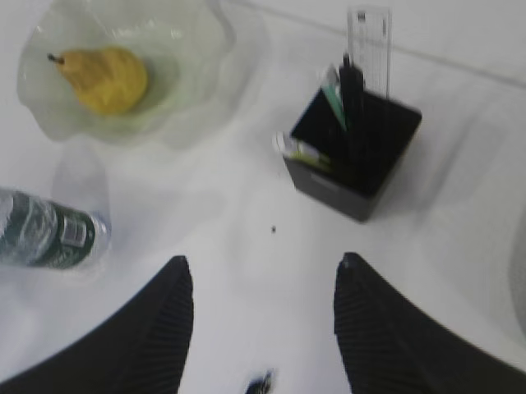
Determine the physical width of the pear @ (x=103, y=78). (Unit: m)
Probably around 0.077 m.
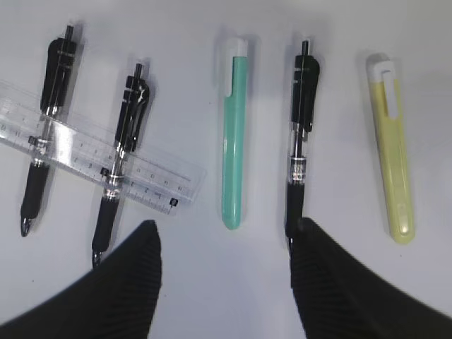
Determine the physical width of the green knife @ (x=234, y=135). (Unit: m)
Probably around 0.015 m.
